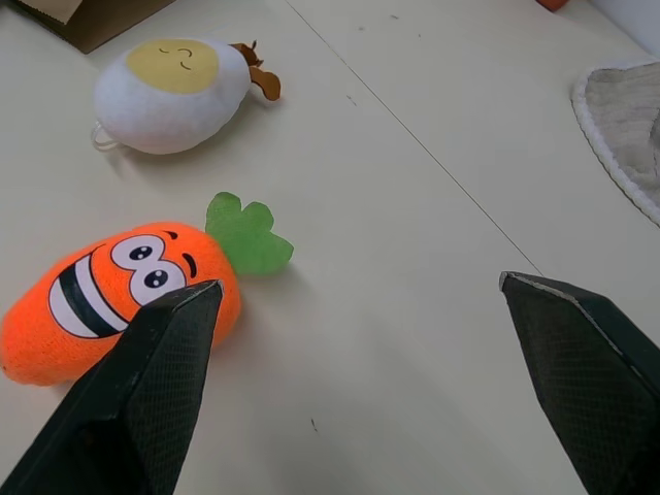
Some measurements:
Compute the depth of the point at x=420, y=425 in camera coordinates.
22.3cm
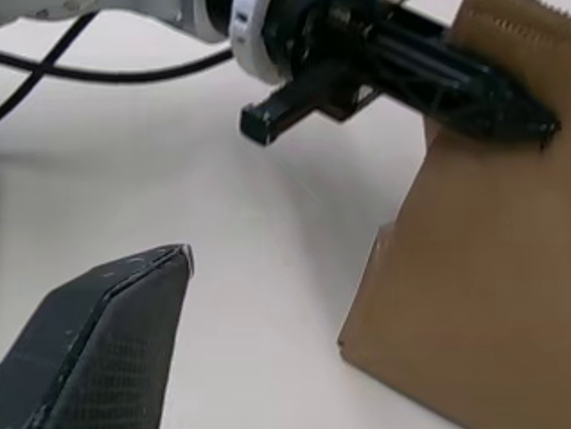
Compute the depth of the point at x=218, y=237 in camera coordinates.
34.2cm
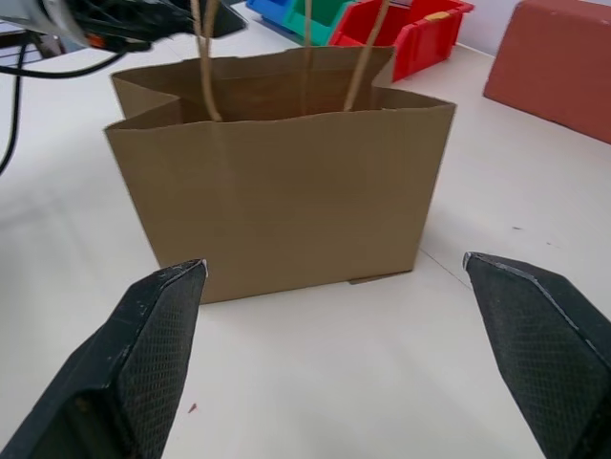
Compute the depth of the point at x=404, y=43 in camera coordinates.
48.2cm
